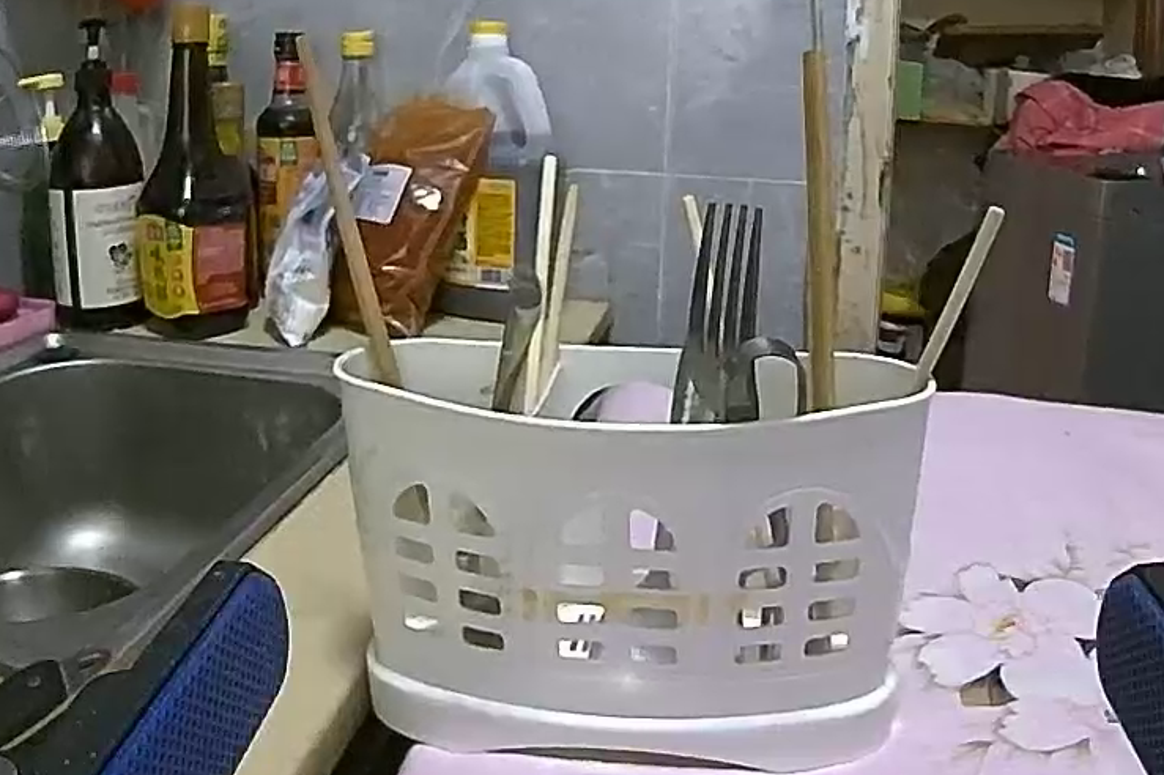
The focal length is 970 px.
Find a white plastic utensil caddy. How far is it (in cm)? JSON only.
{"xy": [602, 586], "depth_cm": 27.9}
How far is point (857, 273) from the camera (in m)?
0.898
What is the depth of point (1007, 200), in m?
1.545
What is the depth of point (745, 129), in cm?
86.5
